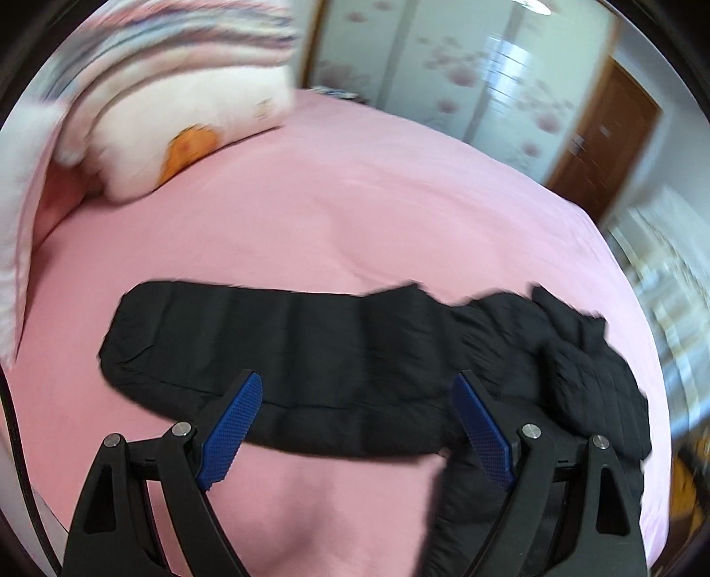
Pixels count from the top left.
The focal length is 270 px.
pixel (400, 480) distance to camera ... 21.7cm
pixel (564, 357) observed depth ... 29.0cm
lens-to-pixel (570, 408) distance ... 23.9cm
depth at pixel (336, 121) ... 87.4cm
